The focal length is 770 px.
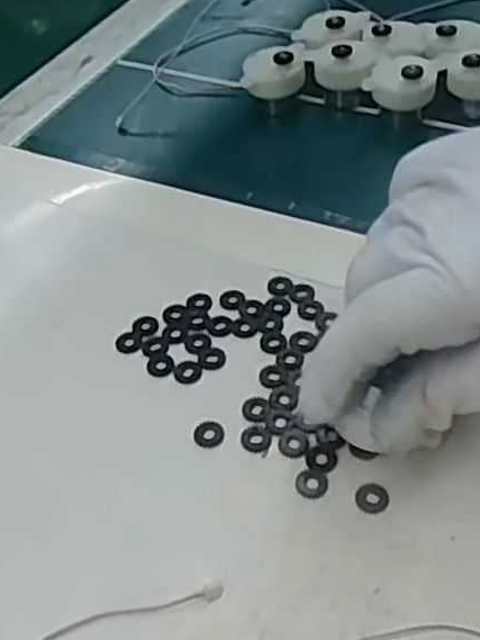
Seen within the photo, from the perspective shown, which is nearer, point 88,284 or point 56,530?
point 56,530

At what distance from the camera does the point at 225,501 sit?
0.841ft

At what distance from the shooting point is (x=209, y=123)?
1.368 ft

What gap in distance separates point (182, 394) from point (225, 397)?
0.056 feet

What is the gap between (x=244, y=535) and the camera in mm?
248

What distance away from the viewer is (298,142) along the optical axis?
40.1 cm

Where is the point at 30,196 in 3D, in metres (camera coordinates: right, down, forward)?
(-0.103, -0.061, 0.379)

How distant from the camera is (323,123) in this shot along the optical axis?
411mm

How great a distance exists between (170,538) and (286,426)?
56mm

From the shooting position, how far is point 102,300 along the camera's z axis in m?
0.327

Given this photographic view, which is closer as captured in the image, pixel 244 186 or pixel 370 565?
pixel 370 565

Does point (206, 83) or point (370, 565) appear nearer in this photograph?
point (370, 565)

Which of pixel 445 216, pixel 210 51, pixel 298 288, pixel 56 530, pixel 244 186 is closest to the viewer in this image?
pixel 445 216

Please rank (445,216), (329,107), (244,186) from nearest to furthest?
(445,216), (244,186), (329,107)

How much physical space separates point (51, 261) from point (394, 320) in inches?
7.22

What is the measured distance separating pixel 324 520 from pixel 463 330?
7.9 cm

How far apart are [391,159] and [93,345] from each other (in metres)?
0.178

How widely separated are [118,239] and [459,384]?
0.594 feet

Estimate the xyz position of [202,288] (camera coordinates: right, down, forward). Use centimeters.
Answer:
(-1.6, -1.3, 32.3)

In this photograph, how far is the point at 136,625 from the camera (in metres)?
0.230

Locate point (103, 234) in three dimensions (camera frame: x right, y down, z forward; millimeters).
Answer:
(-63, -39, 356)

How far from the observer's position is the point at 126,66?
46.0 cm

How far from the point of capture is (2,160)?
1.312ft
